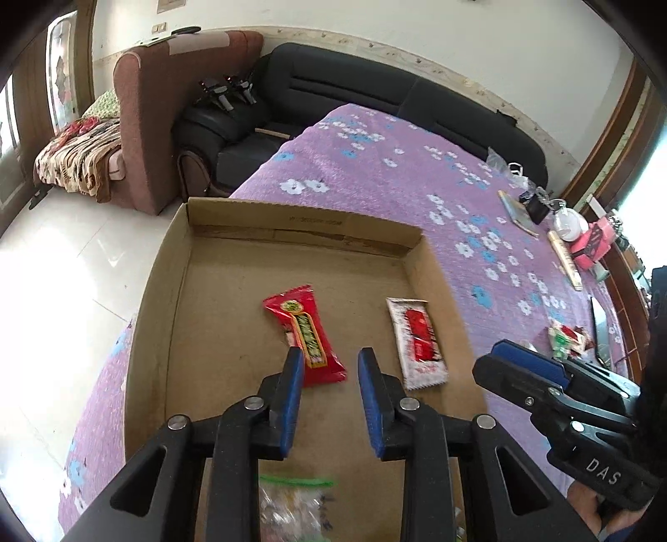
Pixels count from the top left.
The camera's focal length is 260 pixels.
The camera sees the purple flowered counter located at x=396, y=166 at a depth of 35.5 cm.
In terms of distance to the camera, between point x=327, y=145 and the red packet located at x=306, y=335 the larger belongs to point x=327, y=145.
Of point x=145, y=413 and point x=474, y=179, the one with the larger depth is point x=474, y=179.
